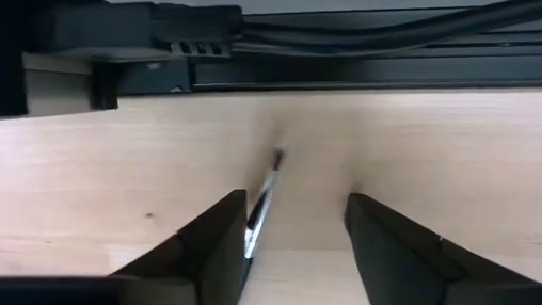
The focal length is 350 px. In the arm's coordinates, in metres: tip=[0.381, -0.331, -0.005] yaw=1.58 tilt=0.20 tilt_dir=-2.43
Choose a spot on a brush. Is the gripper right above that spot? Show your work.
Brush: at (264, 205)
Where the gripper would land: (306, 212)
Offset right in the image ≈ -0.012 m
Offset up in the image ≈ 0.004 m
Image right, in the arm's axes = (cos(yaw), sin(yaw)) = (cos(1.58), sin(1.58)) = (-0.009, 1.000)
Image up, in the arm's axes = (-sin(yaw), cos(yaw)) = (-1.000, -0.009)
Move = offset right × image right + offset up × image up = -0.012 × (-0.009, 1.000) + 0.004 × (-1.000, -0.009) = (-0.004, -0.012) m
New position = tip + move = (0.381, -0.331) + (-0.004, -0.012) = (0.377, -0.343) m
Distance to move = √((-0.004)² + (-0.012)²) = 0.013 m
Lined up (within 0.02 m)? 0.013 < 0.02, so yes
